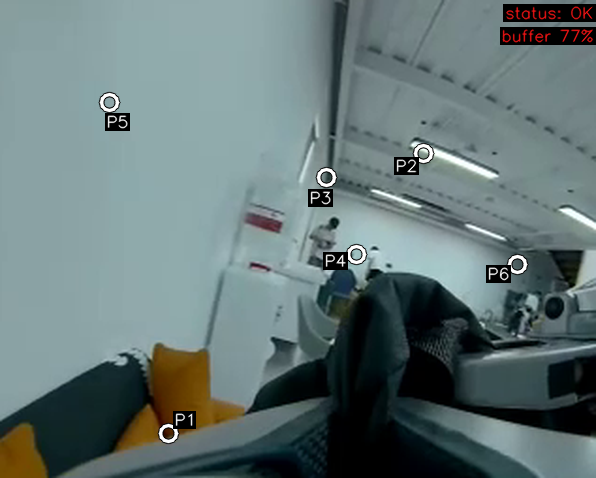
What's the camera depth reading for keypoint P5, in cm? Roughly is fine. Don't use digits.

forty-nine centimetres

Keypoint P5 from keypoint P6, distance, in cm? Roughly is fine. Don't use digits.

five hundred forty-three centimetres

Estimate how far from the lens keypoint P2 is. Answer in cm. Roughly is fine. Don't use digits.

three hundred ninety-six centimetres

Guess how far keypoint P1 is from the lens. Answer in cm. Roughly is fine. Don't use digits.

fifty-nine centimetres

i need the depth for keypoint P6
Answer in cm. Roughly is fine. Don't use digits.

three hundred ninety-six centimetres

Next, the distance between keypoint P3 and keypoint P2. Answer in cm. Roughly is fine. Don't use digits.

one hundred sixty-eight centimetres

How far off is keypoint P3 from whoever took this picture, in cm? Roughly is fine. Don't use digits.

four hundred eighty-five centimetres

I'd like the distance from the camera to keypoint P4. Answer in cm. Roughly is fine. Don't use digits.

four hundred sixty-four centimetres

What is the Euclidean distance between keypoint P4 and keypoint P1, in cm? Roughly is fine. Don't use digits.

four hundred twenty-five centimetres

